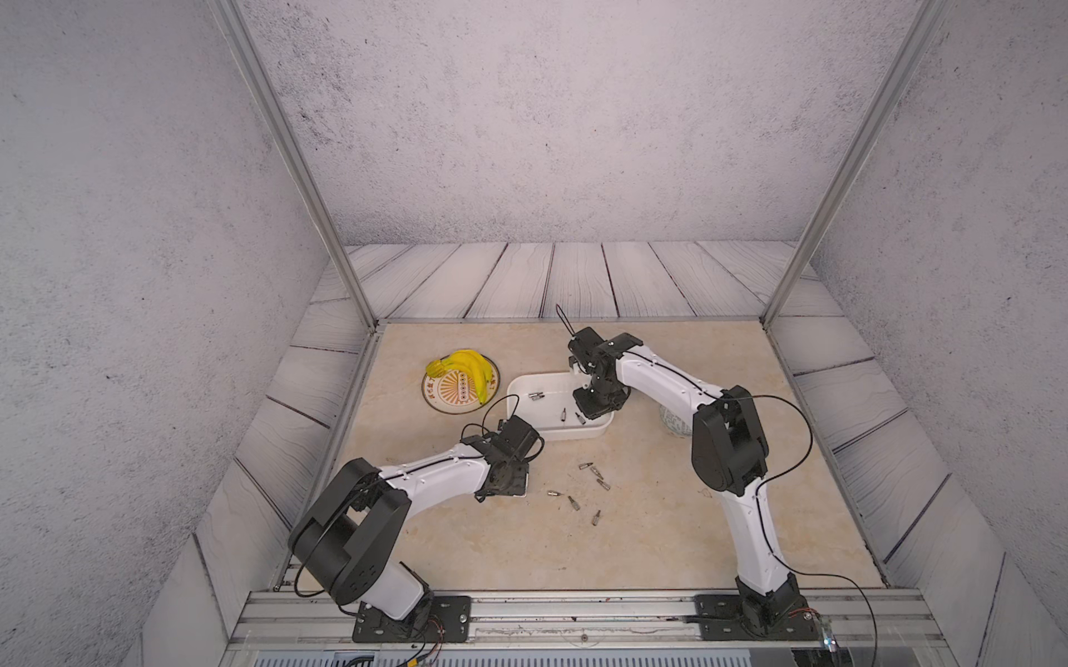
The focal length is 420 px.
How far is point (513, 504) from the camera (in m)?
0.886
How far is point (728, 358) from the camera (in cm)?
114.4
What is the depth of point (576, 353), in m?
0.831
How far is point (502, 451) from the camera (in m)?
0.718
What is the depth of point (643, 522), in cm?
86.1
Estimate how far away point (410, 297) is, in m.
1.210
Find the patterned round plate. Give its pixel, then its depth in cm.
(454, 392), 106.4 cm
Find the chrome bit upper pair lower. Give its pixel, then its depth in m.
(605, 485), 0.903 m
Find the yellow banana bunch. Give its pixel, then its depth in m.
(480, 370), 1.033 m
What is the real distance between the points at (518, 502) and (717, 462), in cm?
46.7
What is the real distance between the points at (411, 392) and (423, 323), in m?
0.254
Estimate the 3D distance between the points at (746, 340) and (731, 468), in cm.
72.5
